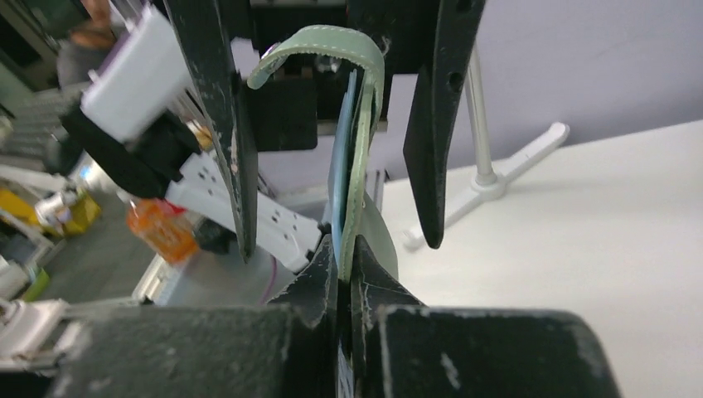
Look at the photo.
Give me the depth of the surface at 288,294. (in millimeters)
85 millimeters
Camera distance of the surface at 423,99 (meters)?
0.179 meters
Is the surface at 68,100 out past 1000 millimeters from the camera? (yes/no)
No
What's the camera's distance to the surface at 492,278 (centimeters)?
52.5 centimeters
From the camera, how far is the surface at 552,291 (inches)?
18.9 inches
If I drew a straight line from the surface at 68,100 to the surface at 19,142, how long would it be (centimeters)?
16.7 centimeters
